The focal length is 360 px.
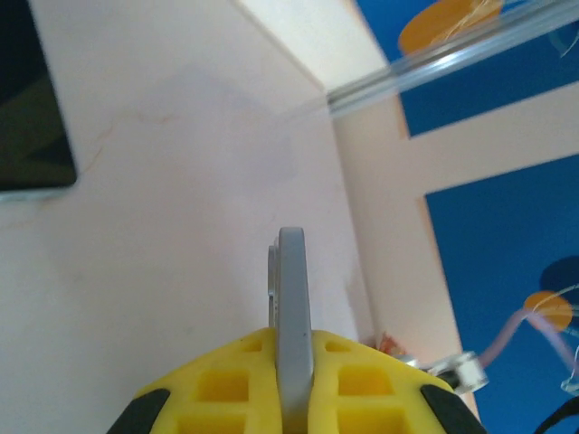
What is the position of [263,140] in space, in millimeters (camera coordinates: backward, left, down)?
(-439, 32, -93)

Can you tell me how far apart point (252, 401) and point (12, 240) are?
18.3 centimetres

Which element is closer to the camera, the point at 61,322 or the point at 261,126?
the point at 61,322

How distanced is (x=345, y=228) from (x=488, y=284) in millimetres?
251

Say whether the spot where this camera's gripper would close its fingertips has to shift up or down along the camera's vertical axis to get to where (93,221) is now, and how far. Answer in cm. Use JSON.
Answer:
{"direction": "up", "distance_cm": 3.1}

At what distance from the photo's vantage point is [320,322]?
45.0 centimetres

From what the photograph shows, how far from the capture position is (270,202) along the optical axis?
41.4 cm

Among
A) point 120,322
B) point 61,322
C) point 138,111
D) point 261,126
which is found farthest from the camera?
point 261,126

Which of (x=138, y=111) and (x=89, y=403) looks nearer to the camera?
(x=89, y=403)

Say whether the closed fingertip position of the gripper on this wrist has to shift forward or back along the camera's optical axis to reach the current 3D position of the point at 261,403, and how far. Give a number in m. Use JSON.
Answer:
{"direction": "back", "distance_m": 0.035}

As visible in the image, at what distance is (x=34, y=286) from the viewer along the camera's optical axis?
184mm

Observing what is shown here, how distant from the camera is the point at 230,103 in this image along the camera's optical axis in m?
0.393

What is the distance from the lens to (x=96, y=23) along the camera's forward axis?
0.260 m

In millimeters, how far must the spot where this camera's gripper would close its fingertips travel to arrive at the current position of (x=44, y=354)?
158

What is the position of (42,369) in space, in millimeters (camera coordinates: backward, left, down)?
(-178, 125, 77)

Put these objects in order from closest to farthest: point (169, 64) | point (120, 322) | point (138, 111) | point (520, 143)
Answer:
point (120, 322), point (138, 111), point (169, 64), point (520, 143)

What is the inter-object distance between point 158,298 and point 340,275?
13.46 inches

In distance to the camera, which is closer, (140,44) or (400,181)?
(140,44)

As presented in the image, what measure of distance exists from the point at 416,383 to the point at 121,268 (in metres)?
0.213

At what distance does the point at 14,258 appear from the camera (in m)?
0.179

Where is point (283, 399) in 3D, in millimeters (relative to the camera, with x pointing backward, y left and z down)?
(-62, 1, 32)

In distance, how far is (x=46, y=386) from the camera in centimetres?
17.8

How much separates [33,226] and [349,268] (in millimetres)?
465

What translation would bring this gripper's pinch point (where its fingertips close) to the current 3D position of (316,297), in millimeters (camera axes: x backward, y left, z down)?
(-364, -32, 70)

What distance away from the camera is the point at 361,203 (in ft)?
2.274

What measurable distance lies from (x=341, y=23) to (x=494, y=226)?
1.345ft

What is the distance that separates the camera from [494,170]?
0.595 metres
